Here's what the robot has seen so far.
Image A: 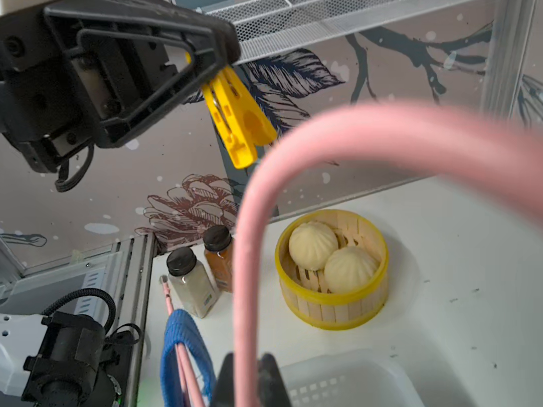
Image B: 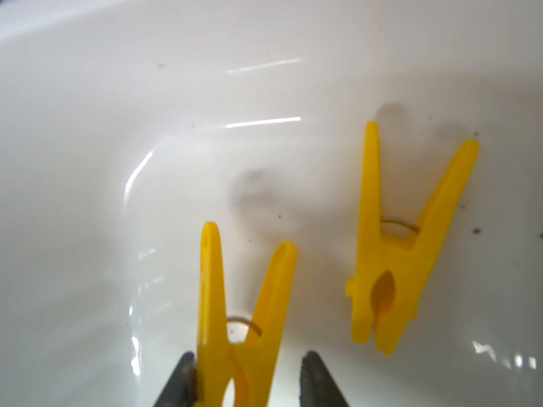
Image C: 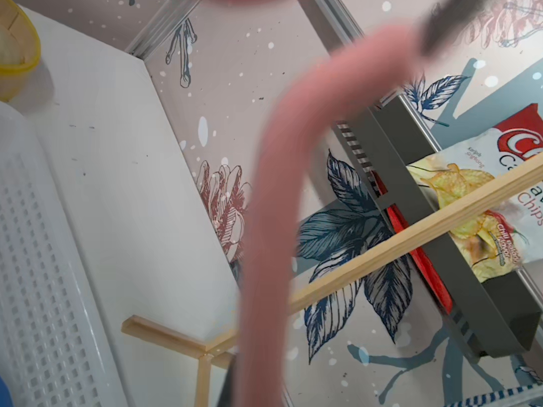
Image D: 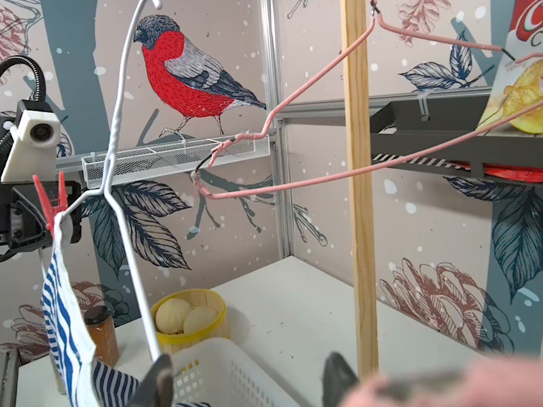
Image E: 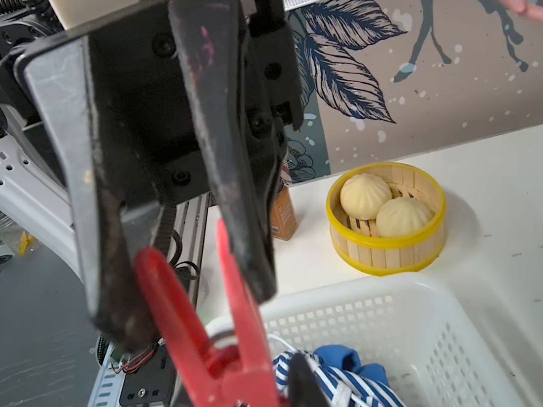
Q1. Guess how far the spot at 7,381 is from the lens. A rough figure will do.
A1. 20 inches

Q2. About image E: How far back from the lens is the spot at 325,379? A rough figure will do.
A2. 13 inches

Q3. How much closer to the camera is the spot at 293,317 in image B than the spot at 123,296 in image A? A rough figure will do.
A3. 19 inches

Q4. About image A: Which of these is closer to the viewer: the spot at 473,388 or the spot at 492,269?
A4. the spot at 473,388

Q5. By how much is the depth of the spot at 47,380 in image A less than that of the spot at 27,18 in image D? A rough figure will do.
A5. 11 inches

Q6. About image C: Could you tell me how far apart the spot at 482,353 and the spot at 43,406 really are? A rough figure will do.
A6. 18 inches

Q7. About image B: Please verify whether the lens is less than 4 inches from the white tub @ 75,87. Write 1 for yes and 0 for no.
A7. 1

